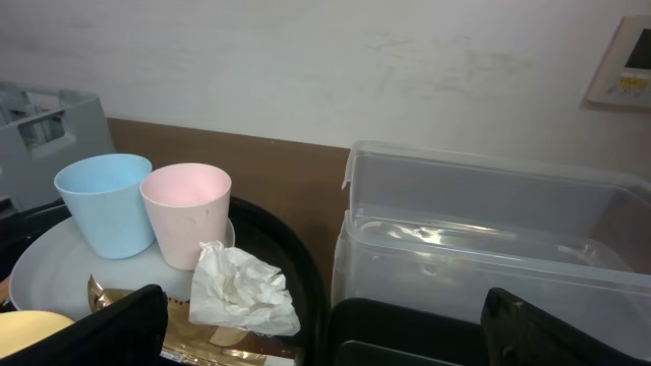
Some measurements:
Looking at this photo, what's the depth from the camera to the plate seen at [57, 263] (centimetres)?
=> Approximately 30.8 centimetres
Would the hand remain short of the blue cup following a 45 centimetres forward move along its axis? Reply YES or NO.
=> NO
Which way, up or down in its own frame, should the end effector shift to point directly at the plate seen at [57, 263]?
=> Down
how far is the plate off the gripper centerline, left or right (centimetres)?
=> 25.1 centimetres to the left
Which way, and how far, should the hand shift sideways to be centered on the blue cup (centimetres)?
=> 21.9 centimetres to the left
